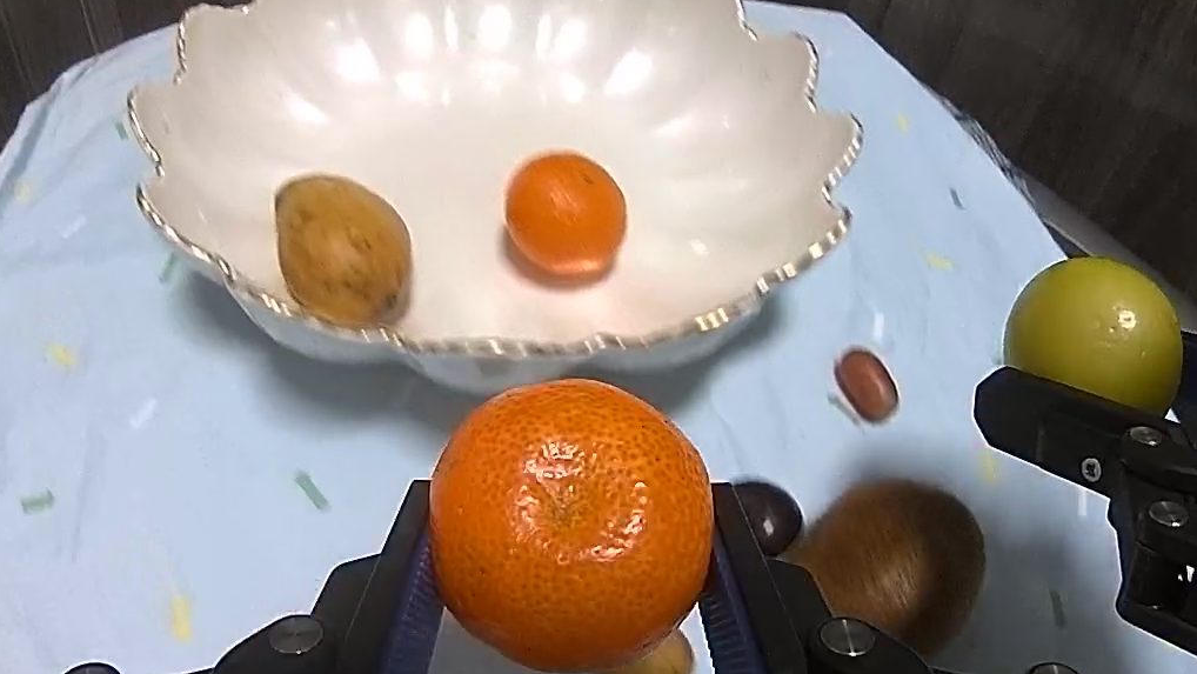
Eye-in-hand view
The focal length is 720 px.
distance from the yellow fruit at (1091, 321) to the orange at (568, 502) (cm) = 11.8
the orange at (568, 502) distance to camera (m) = 0.091
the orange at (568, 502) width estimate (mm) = 39
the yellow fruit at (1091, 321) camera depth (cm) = 12.4
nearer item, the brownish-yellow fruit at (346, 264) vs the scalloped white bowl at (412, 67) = brownish-yellow fruit
